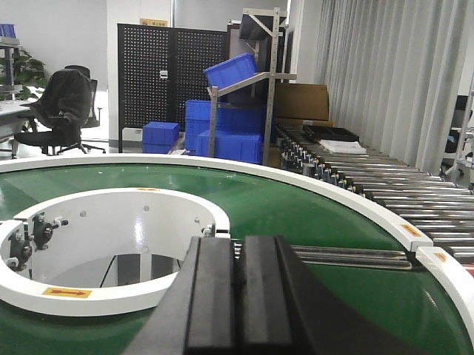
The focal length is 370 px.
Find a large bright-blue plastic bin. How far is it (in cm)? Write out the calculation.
Pixel: (239, 68)
Edge pixels: (208, 81), (254, 62)
Apparent span = √((254 - 208)² + (81 - 62)²) = 50 px
Physical span ≈ 37.2 cm
Depth = focal length × physical span / apparent span = 370 × 37.2 / 50 = 275.3 cm
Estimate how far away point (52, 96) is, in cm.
404.8
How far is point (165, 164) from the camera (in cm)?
176.4
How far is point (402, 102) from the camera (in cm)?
252.3
